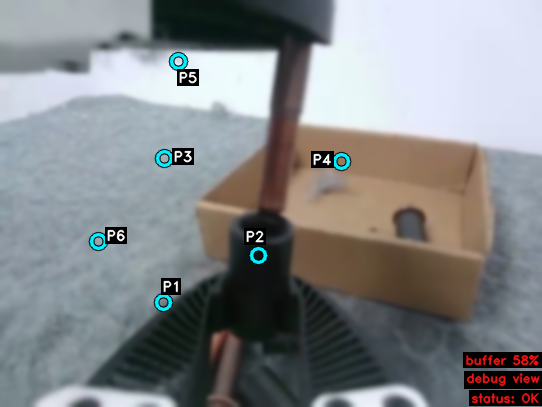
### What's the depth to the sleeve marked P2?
Roughly 0.104 m from the viewpoint.

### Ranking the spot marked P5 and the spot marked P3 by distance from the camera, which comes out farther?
I'd go with the spot marked P5.

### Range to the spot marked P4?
It's 0.332 m away.

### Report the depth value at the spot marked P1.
The camera is 0.212 m from the spot marked P1.

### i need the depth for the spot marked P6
Depth: 0.264 m.

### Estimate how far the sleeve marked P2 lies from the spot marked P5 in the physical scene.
Estimated: 0.493 m.

